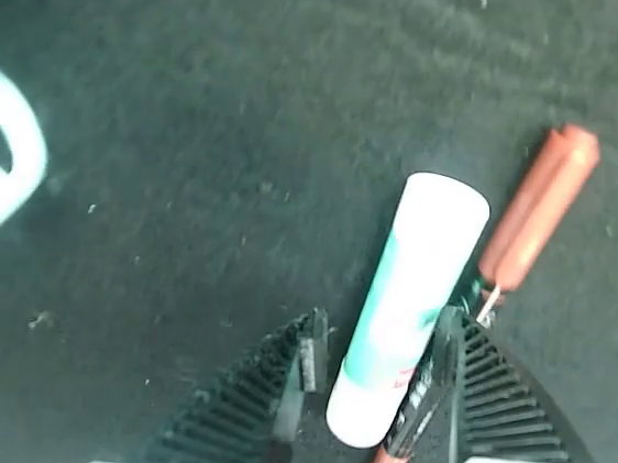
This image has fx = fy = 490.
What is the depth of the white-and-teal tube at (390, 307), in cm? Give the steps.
Real size ~ 2.1 cm
Endpoints: (367, 297), (434, 326)
Size in pixels = sqrt((434 - 367)**2 + (326 - 297)**2) = 73 px
Depth = focal length * real size / size in pixels = 490 * 2.1 / 73 = 14.1 cm
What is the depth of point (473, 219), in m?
0.124
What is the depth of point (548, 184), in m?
0.125
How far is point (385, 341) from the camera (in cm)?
14.1
